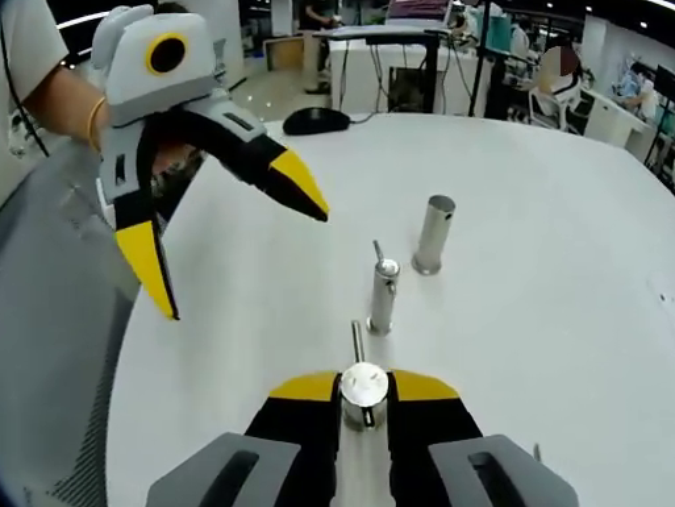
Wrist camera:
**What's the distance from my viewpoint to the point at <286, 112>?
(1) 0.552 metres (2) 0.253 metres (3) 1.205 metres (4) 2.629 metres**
(4)

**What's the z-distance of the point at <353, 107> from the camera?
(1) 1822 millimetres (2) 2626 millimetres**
(1)

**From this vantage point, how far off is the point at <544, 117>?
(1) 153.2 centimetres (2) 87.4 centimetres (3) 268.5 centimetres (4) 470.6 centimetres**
(1)

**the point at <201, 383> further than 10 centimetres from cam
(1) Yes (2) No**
(1)

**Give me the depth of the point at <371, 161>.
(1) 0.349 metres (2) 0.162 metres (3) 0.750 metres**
(1)

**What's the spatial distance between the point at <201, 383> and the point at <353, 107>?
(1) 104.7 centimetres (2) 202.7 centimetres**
(2)

